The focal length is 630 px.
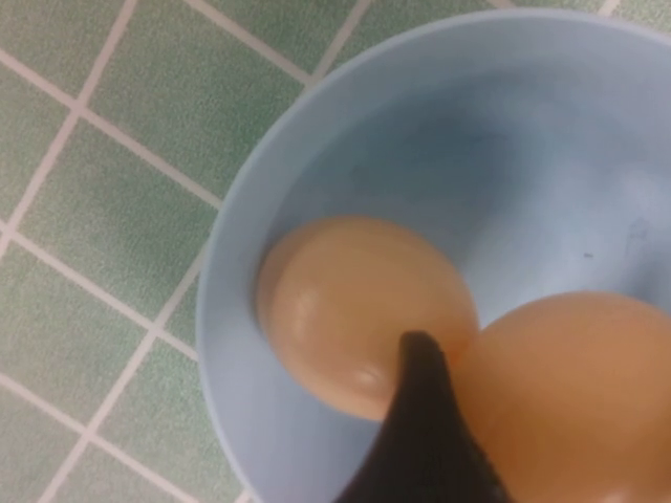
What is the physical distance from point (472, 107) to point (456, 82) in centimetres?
1.3

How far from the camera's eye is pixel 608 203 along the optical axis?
0.15 meters

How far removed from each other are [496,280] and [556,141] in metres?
0.04

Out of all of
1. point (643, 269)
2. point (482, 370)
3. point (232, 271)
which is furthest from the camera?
point (643, 269)

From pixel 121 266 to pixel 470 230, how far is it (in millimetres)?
94

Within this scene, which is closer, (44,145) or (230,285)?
(230,285)

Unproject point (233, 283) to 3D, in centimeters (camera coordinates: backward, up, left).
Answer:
(-13.5, -0.5, 2.0)

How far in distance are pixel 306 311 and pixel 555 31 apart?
2.76 inches

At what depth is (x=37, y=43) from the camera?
164 mm

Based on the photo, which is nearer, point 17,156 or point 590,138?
point 590,138

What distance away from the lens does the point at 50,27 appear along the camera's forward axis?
162 millimetres

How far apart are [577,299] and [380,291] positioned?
0.04 metres

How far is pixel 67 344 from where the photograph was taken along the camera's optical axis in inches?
7.10

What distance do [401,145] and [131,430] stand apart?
11.1cm

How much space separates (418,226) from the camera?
16.1 centimetres

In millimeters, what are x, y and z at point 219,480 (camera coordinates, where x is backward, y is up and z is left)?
(-184, -64, 31)

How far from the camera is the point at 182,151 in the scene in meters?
0.17

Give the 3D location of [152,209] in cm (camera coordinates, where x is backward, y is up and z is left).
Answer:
(-16.9, 1.3, 4.6)

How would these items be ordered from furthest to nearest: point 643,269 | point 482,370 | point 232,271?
1. point 643,269
2. point 232,271
3. point 482,370

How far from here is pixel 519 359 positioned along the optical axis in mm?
108

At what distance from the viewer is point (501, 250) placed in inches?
6.29

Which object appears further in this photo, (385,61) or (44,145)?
(44,145)

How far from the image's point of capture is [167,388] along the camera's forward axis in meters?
0.18
